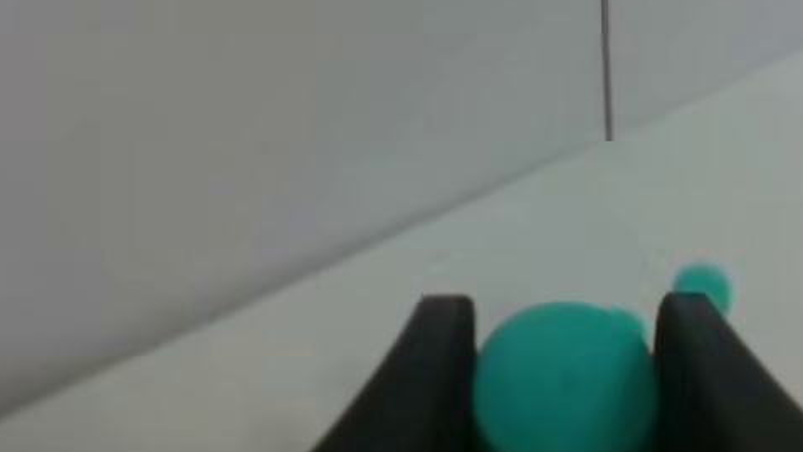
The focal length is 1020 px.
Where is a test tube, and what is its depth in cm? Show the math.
Pixel: (565, 392)
Edge pixels: (474, 409), (657, 409)
Size in the image = 657 - 474 = 183 px
True size: about 1.8 cm
Distance = focal length * true size / size in the image = 1020 * 1.8 / 183 = 10.0 cm
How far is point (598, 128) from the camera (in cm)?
64.4
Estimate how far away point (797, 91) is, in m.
0.71
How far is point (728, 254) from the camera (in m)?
0.57
